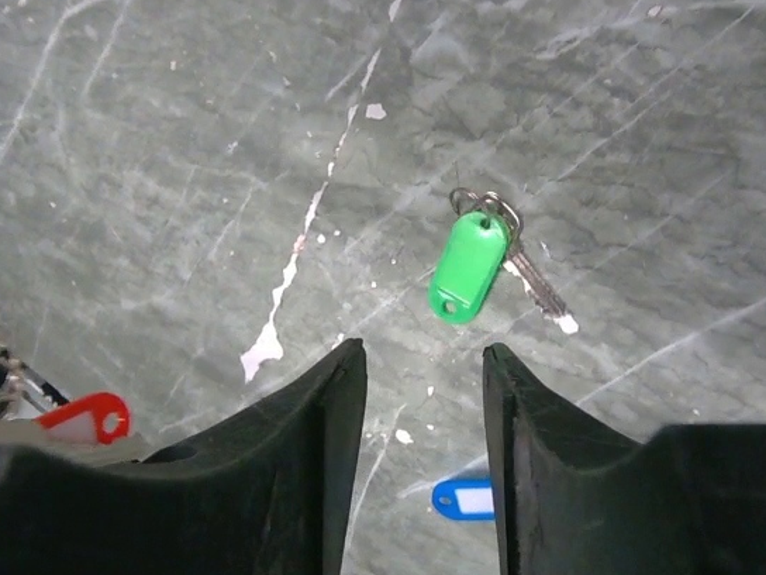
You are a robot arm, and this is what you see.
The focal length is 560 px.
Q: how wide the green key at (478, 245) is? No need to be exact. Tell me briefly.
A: From the image, the width of the green key at (478, 245) is estimated at 2 centimetres.
